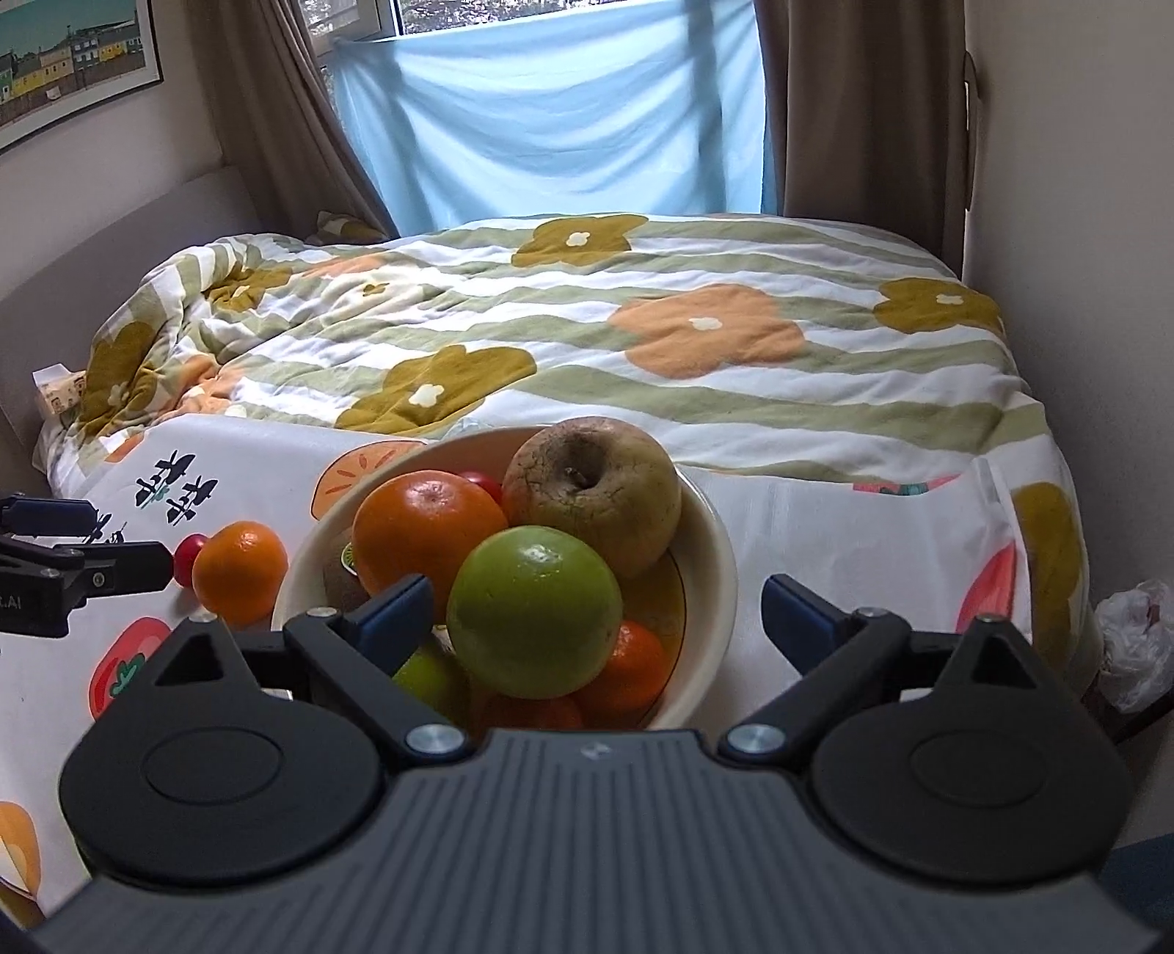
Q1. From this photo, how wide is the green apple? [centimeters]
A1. 4 cm

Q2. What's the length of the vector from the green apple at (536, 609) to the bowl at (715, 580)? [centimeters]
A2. 10 cm

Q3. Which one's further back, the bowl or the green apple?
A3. the bowl

